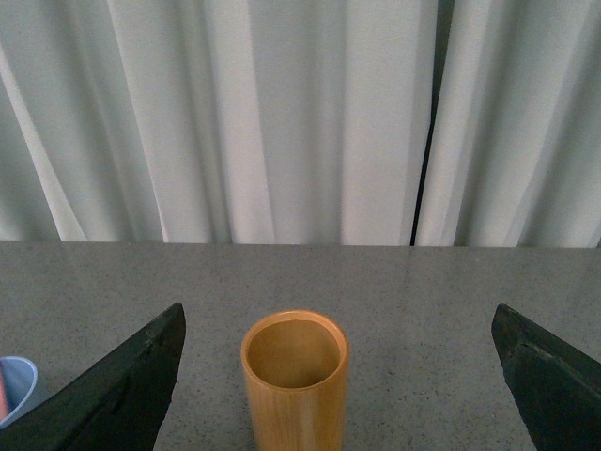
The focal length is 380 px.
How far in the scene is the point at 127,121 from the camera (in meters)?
0.598

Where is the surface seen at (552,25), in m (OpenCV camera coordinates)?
(0.317, -0.258, 0.467)

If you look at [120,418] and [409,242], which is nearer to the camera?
[120,418]

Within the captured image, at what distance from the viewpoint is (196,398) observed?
389 millimetres

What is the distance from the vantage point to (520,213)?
23.78 inches

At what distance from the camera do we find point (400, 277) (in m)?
0.566

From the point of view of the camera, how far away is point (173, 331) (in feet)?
0.301

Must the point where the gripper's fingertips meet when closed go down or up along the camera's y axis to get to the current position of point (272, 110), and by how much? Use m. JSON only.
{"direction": "up", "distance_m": 0.192}

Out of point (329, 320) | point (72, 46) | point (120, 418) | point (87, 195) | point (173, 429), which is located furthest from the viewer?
point (87, 195)

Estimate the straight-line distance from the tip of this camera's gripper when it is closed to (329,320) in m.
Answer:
0.203

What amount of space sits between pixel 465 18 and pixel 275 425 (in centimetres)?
50.2

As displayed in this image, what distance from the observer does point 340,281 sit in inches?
22.08

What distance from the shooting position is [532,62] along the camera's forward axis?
49.7cm

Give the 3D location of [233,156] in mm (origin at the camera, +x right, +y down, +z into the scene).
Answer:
(-105, -114, 578)

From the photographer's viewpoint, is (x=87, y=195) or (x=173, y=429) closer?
(x=173, y=429)

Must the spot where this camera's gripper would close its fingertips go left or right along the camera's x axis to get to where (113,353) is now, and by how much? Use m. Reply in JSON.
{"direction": "left", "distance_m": 0.048}

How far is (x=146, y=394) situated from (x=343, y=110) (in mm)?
524

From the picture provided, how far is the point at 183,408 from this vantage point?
37.9 cm

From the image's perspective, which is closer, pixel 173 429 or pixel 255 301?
pixel 173 429

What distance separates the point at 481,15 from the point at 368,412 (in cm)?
47.6

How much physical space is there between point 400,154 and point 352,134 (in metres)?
0.077

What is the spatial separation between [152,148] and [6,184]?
0.956 feet

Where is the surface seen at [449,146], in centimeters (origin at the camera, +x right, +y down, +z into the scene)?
(21.8, -12.4, 54.8)

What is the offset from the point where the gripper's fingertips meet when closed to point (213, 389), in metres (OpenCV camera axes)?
(-0.102, 0.148, 0.298)

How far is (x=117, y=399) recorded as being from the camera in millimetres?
70

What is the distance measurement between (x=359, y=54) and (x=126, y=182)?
45.4cm

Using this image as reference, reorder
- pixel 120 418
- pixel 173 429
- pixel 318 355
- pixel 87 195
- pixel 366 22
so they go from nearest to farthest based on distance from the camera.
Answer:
pixel 120 418 < pixel 318 355 < pixel 173 429 < pixel 366 22 < pixel 87 195
